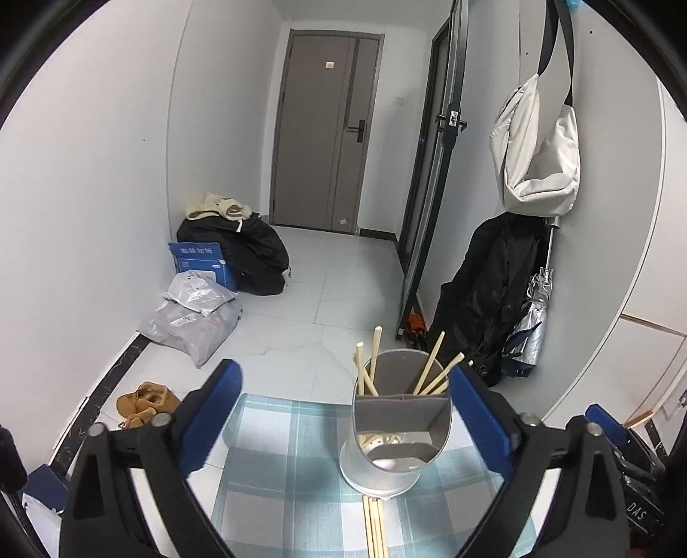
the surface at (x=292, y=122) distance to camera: 79 inches
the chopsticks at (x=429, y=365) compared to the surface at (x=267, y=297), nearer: the chopsticks at (x=429, y=365)
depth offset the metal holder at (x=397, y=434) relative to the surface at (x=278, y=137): -71 inches
